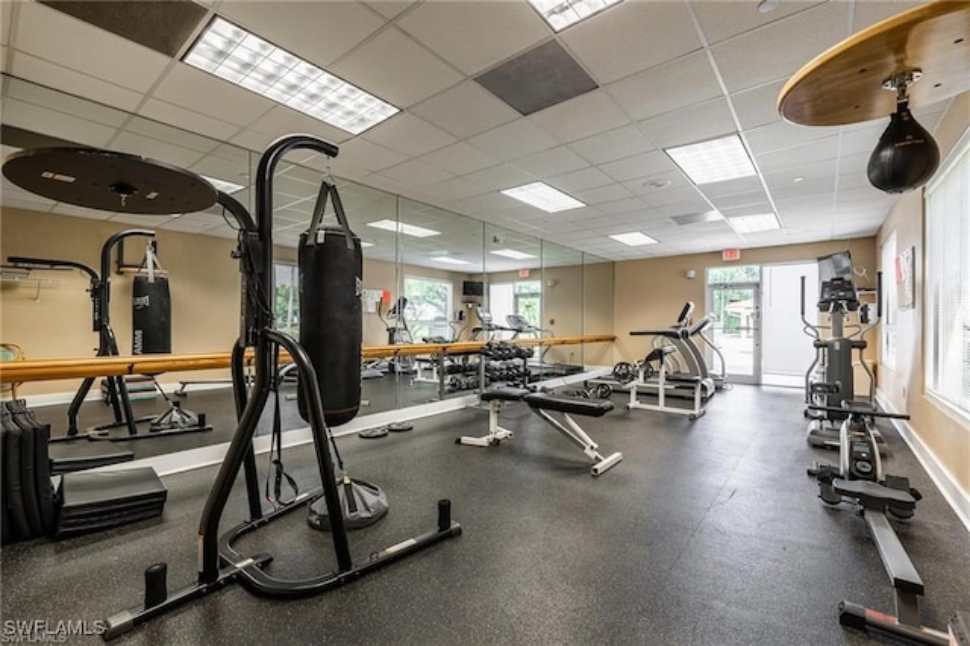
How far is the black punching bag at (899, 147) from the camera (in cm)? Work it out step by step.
Edge pixels: (908, 101), (868, 181)
Real size ≈ 33.1 cm
Size in the image = sqrt((908 - 868)^2 + (181 - 101)^2) = 89 px
Focal length ≈ 420 px
Depth = focal length * real size / size in the image = 420 * 33.1 / 89 = 156.2 cm
